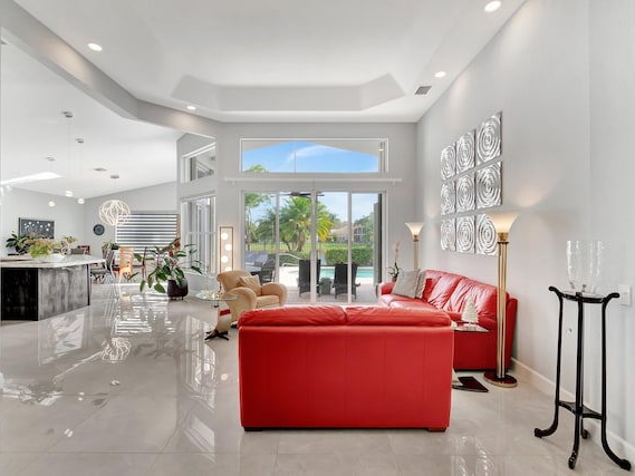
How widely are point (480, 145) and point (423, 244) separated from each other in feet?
8.06

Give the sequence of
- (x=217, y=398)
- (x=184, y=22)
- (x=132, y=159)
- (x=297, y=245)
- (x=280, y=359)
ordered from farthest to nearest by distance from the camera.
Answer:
1. (x=132, y=159)
2. (x=297, y=245)
3. (x=184, y=22)
4. (x=217, y=398)
5. (x=280, y=359)

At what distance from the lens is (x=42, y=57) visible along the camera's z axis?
3.68 meters

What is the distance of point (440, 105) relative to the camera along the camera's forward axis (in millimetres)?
5362

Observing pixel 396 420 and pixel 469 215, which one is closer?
pixel 396 420

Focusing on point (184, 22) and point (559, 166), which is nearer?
point (559, 166)

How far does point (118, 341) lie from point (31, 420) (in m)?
1.92

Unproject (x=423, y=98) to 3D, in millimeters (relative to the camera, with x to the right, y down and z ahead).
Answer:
(1710, -2253, 5439)

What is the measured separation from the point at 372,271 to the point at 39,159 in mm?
8133

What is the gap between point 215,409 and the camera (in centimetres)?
259

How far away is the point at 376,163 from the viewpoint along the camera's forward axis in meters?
6.65

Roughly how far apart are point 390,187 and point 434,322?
4.65m

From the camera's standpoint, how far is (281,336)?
222 centimetres

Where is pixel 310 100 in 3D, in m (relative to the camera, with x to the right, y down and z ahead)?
(-0.12, -2.34, 5.74)

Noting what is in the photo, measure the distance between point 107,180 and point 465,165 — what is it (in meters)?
10.4

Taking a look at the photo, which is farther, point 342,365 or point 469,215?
point 469,215

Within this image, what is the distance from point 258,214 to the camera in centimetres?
664

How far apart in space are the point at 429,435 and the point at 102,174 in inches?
422

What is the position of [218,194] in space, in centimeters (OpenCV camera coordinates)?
(-195, -85, 658)

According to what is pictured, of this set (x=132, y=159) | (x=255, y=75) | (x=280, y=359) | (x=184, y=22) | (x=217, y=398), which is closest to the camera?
(x=280, y=359)

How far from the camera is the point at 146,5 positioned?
11.7 feet

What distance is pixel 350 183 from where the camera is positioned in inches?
258

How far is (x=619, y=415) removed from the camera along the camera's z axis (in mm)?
2045
